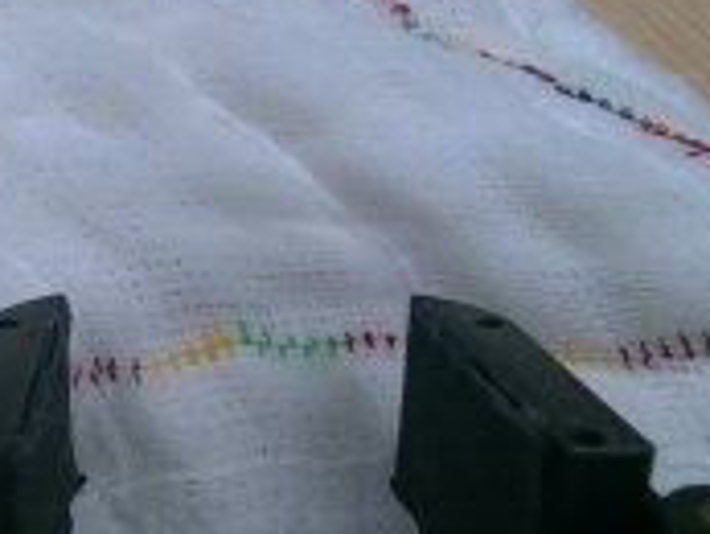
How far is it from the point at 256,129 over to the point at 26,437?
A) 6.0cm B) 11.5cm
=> A
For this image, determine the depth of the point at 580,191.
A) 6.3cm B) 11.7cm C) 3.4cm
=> B
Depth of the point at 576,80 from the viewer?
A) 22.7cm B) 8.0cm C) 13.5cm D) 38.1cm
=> C
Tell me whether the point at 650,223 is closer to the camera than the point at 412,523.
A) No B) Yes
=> A
